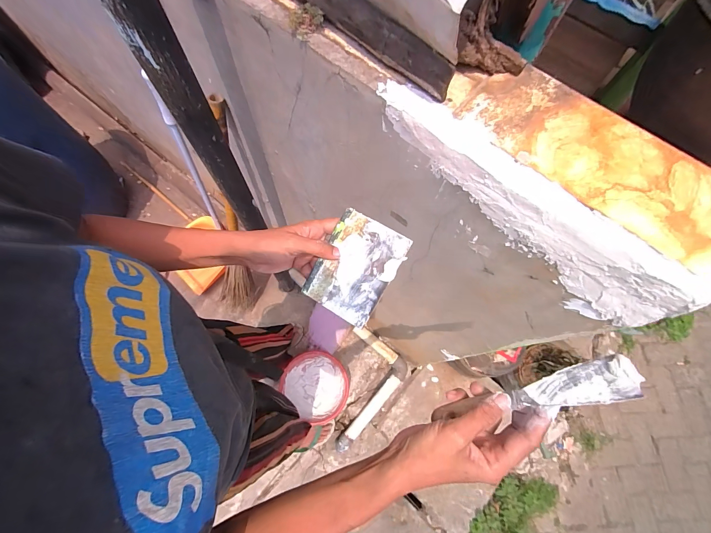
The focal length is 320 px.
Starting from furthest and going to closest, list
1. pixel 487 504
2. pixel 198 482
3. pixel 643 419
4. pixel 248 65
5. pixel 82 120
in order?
pixel 82 120, pixel 643 419, pixel 487 504, pixel 248 65, pixel 198 482

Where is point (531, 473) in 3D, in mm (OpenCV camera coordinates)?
(722, 851, 1308)

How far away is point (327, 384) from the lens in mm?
1232

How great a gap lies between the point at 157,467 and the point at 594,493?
5.659 ft

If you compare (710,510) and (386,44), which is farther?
(710,510)

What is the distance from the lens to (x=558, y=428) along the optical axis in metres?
1.355

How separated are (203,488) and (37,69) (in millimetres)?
2159

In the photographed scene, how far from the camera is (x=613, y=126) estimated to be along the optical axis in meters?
0.339

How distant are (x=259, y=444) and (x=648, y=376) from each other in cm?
174.3

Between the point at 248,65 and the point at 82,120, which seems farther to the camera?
the point at 82,120

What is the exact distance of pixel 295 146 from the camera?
56.2 cm

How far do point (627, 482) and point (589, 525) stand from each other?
0.787 ft

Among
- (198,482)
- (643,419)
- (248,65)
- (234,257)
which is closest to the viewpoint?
(198,482)

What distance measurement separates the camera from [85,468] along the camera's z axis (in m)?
0.174

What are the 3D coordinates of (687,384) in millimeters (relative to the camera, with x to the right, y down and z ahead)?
(1488, 530, 1430)

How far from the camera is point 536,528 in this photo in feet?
4.103

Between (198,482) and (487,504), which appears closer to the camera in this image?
(198,482)

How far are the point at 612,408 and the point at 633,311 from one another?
1.496m

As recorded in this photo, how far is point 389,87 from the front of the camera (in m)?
0.346

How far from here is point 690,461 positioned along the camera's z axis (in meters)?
1.313

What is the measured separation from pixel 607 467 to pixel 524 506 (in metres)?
0.440

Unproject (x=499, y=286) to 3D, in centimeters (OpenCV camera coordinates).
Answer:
(21.3, 2.9, 47.1)

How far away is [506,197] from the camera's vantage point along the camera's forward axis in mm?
338
